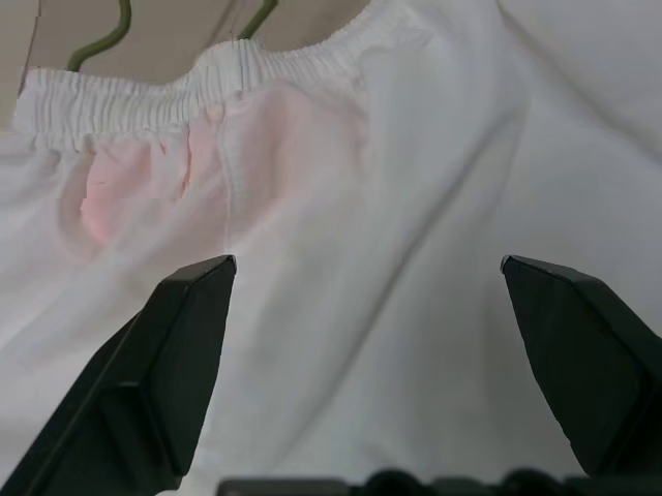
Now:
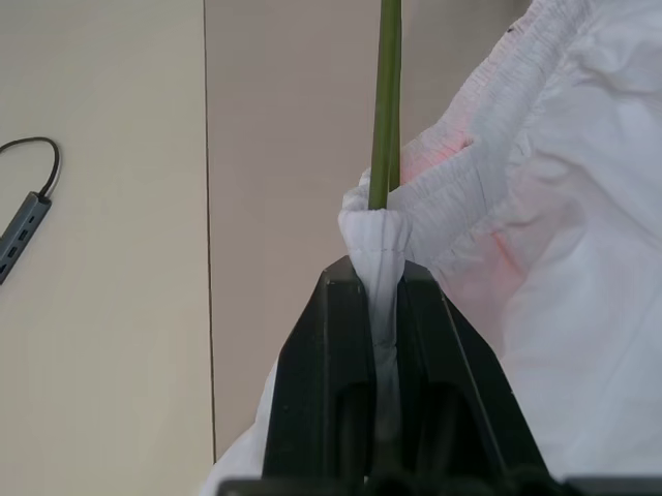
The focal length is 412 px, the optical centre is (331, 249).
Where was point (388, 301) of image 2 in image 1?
moved
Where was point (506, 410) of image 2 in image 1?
on the gripper
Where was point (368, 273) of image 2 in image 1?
moved
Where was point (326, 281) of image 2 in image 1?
on the gripper
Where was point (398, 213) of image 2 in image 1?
moved
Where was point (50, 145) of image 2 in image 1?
out of view
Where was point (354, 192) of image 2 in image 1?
moved
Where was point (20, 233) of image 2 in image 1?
out of view
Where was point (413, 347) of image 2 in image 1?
on the gripper
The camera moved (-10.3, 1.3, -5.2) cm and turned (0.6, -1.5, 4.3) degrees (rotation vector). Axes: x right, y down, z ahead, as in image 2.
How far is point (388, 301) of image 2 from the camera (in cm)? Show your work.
Match in image 1: it moved, so can't triangulate
Depth ~ 7.8 cm
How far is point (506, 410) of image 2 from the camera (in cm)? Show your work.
Match in image 1: it moves with the camera, so can't triangulate
Depth ~ 6.0 cm
